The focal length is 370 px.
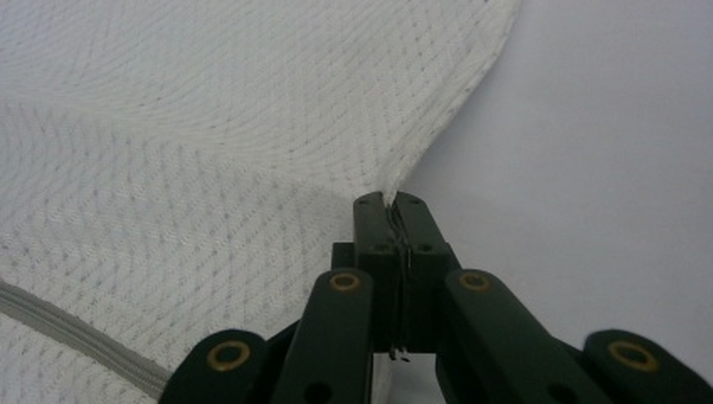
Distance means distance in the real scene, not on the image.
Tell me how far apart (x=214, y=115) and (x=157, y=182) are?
40mm

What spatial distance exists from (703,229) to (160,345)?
20.0 cm

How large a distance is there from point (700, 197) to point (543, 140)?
0.06 metres

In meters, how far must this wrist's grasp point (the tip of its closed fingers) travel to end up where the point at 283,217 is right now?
0.04

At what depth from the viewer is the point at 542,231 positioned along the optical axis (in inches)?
5.52

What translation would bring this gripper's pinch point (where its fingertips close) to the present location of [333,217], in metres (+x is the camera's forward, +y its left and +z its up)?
(0.017, 0.017, 0.001)

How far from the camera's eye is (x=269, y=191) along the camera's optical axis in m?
0.14

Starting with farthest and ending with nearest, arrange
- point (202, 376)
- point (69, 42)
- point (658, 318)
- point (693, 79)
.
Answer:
point (69, 42) > point (693, 79) > point (658, 318) > point (202, 376)

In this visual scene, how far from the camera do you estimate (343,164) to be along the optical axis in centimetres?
14.3

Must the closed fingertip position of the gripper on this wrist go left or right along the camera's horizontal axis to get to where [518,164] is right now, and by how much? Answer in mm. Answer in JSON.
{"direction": "right", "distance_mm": 58}

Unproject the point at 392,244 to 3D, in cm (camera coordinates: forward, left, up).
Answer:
(8.1, -0.8, -1.0)

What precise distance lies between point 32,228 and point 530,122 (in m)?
0.21

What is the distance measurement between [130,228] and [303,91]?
0.305 ft

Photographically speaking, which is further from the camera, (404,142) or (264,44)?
(264,44)

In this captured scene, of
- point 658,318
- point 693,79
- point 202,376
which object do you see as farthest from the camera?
point 693,79

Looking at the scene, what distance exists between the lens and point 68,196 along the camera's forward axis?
0.16 meters

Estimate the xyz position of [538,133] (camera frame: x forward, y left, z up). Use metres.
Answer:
(0.152, -0.076, 0.028)

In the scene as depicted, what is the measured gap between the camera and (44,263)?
14.5 cm

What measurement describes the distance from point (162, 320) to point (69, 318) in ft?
0.12

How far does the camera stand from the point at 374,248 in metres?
0.08

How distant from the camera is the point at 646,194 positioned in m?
0.14

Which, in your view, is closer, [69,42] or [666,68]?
[666,68]

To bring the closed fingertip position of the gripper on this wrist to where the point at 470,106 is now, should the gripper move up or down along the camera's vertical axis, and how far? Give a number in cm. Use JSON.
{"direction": "up", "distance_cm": 4.8}

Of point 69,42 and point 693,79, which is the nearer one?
point 693,79

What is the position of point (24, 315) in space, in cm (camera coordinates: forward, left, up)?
(13.4, 12.3, -4.2)

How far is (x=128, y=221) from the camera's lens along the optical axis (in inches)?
5.85

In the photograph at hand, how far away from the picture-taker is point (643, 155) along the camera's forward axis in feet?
0.48
